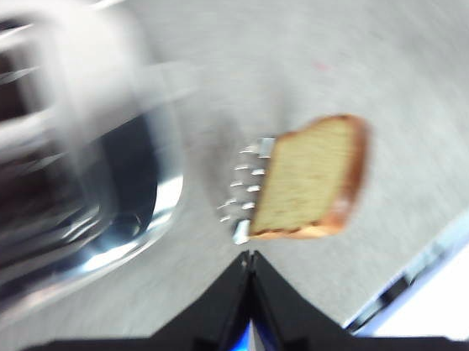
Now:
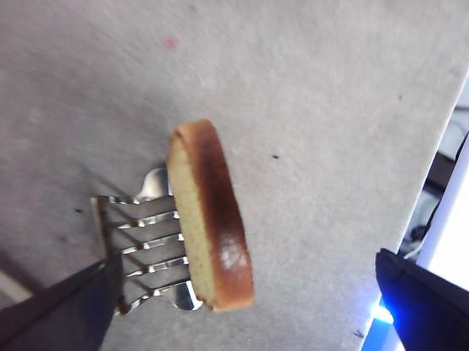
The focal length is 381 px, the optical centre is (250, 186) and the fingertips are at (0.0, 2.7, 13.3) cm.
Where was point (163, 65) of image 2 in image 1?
[308, 76]
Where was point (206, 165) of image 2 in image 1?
[362, 141]
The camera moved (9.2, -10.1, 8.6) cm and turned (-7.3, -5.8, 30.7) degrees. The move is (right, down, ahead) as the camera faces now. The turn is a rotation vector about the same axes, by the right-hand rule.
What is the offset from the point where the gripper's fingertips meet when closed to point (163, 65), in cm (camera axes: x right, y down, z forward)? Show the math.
In image 1: (308, 76)
Lens distortion: small
With the camera's turn undone = (308, 76) rotated by (7.3, 5.8, -30.7) degrees = (268, -4)
Parallax in x = 268 − 163 = 105 px
Pixels from centre = 268 − 250 = 18 px
Depth = (focal length × move right − pixels from centre × move ahead) / parallax = (381 × 9.2 − 18 × 8.6) / 105 = (3505.2 − 154.8) / 105 = 3350.4 / 105 = 31.9 cm
Right of the camera = (x − centre x) × depth / focal length = (163 − 250) × 31.9 / 381 = -7.3 cm
Down from the camera = (y − centre y) × depth / focal length = (65 − 186) × 31.9 / 381 = -10.1 cm
Offset = (right, down, depth) − fingertips = (-7.3, -10.1, 31.9) − (0.0, 2.7, 13.3) = (-7.3, -12.8, 18.6) cm
Between the fingers? no
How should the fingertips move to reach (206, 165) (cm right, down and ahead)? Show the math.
In image 1: (362, 141)
Lens distortion: small
With the camera's turn undone = (362, 141) rotated by (7.3, 5.8, -30.7) degrees = (353, 25)
Parallax in x = 353 − 206 = 147 px
Pixels from centre = 353 − 250 = 103 px
Depth = (focal length × move right − pixels from centre × move ahead) / parallax = (381 × 9.2 − 103 × 8.6) / 147 = (3505.2 − 885.8) / 147 = 2619.4 / 147 = 17.8 cm
Right of the camera = (x − centre x) × depth / focal length = (206 − 250) × 17.8 / 381 = -2.1 cm
Down from the camera = (y − centre y) × depth / focal length = (165 − 186) × 17.8 / 381 = -1.0 cm
Offset = (right, down, depth) − fingertips = (-2.1, -1.0, 17.8) − (0.0, 2.7, 13.3) = (-2.1, -3.7, 4.5) cm
Between the fingers? no
